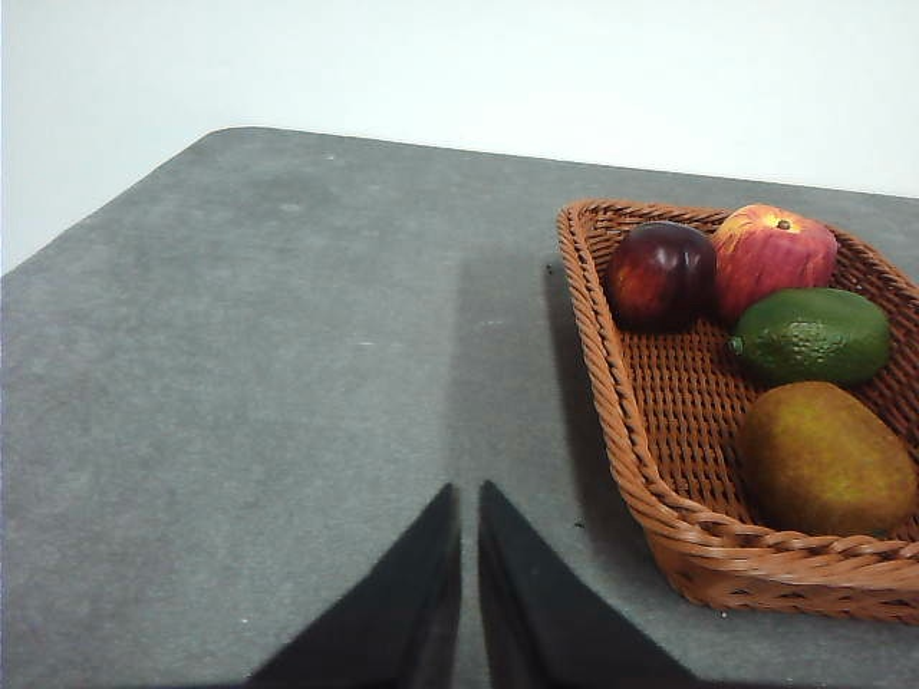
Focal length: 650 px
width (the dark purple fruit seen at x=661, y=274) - 6.0 centimetres
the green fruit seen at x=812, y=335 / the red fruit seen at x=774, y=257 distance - 5.7 centimetres
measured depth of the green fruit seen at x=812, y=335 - 32.2 centimetres
